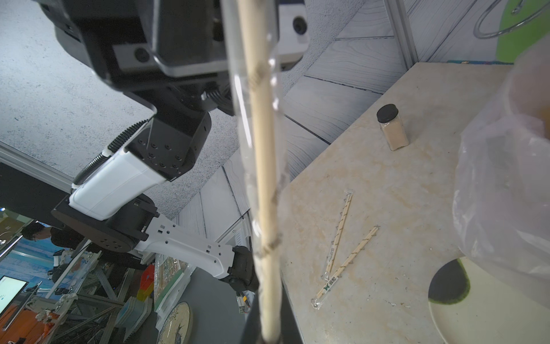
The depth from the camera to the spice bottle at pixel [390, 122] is 44 cm.
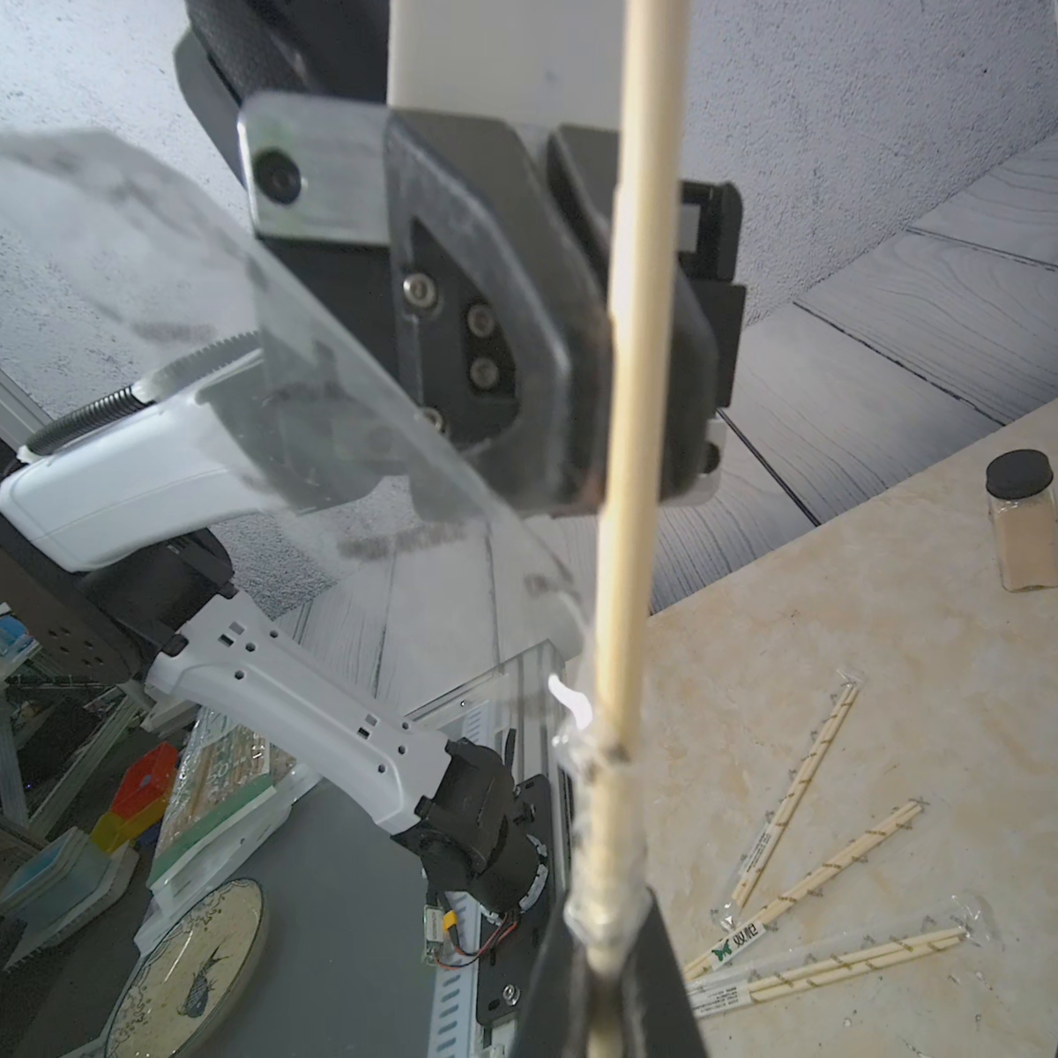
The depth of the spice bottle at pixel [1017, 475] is 45 cm.
